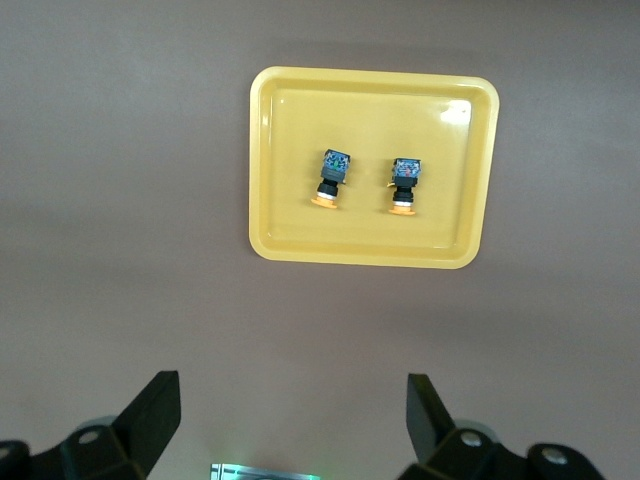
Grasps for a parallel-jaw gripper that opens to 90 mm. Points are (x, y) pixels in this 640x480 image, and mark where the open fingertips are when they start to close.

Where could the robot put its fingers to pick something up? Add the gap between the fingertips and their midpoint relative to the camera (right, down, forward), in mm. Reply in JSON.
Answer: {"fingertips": [[382, 183], [419, 187]], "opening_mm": 53, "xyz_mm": [113, -80, 556]}

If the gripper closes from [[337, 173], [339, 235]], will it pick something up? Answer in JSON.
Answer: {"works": false, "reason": "finger_hits_object"}

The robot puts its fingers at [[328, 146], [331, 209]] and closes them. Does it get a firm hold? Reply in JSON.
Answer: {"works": true}

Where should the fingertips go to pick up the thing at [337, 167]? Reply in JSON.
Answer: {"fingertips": [[313, 173], [349, 184]]}

